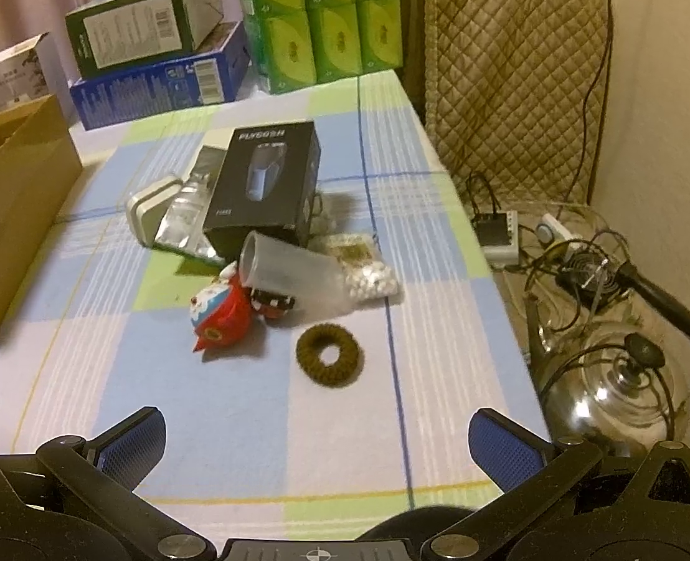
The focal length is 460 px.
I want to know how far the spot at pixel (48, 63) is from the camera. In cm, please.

64.0 cm

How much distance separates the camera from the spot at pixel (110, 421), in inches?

12.0 in

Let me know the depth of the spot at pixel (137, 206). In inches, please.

16.3 in

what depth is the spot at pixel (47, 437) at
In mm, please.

292 mm

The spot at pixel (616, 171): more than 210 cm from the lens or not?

No

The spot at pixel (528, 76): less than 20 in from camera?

No

